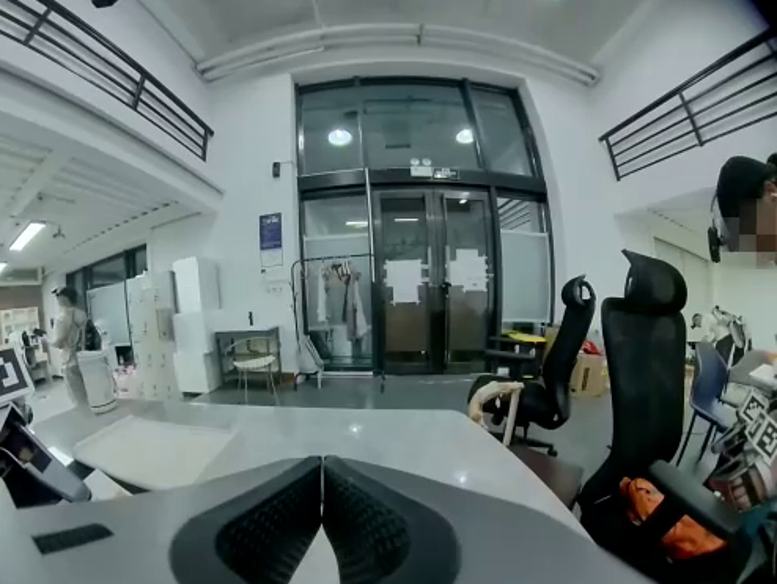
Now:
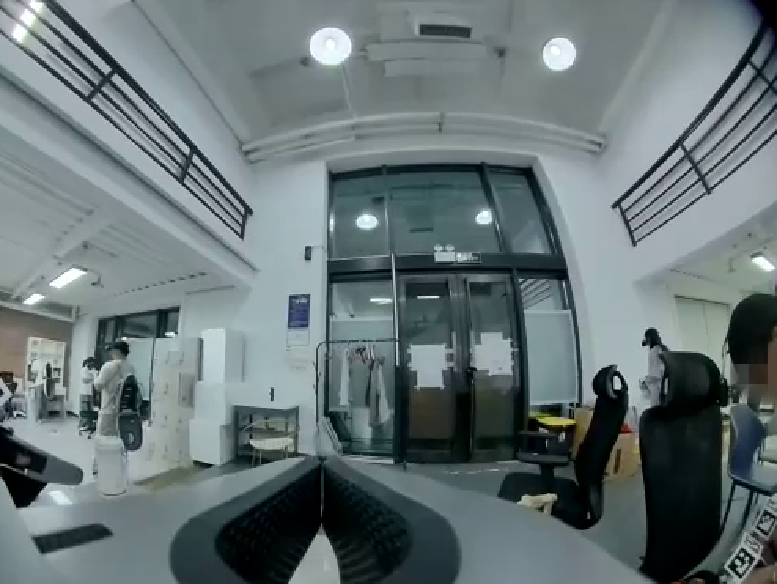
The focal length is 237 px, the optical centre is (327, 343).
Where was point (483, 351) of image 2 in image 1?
[458, 268]
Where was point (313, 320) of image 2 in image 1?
[286, 239]
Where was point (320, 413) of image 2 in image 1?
[299, 332]
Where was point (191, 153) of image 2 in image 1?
[142, 79]
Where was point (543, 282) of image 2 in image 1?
[522, 205]
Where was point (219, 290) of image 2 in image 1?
[185, 219]
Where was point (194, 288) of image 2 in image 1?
[158, 221]
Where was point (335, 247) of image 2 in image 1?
[306, 164]
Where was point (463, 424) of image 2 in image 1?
[438, 338]
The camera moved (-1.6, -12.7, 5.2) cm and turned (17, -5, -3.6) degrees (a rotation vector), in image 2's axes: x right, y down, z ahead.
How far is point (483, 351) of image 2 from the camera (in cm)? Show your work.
Same point in image 1: (458, 268)
Lens distortion: too large to triangulate
Depth ≈ 263.3 cm
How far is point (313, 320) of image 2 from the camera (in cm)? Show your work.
Same point in image 1: (286, 239)
Lens distortion: small
Without the rotation = (286, 239) rotated by (-17, 5, 3.6) degrees = (313, 314)
Disparity in y = 314 − 320 = -6 px, too small to triangulate
Depth ≈ 288.9 cm
